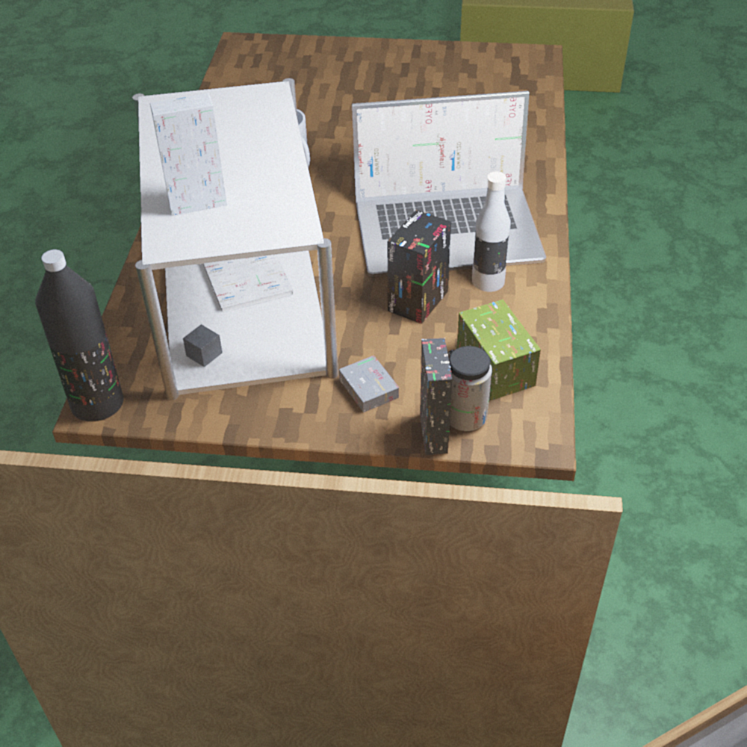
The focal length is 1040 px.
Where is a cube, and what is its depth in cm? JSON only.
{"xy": [202, 345], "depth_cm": 174.0}
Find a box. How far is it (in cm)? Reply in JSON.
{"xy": [418, 266], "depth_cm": 175.8}
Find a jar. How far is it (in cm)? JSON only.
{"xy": [469, 388], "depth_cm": 159.4}
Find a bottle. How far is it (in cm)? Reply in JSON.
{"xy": [491, 237], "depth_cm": 181.8}
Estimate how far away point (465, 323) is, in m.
1.728
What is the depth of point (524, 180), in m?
2.146
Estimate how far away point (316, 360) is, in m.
1.774
